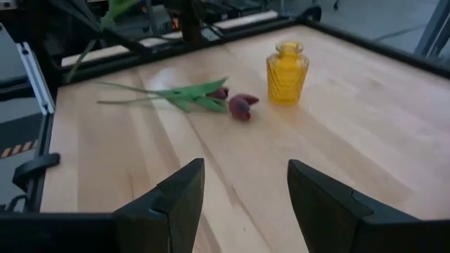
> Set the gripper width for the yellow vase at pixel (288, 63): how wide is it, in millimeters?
approx. 66 mm
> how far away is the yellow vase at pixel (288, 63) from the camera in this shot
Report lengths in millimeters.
approx. 378 mm
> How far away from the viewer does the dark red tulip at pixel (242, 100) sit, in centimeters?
approx. 38.4 cm
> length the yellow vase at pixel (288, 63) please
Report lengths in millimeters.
approx. 110 mm
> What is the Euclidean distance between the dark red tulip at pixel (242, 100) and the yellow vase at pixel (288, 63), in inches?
approx. 3.9 in
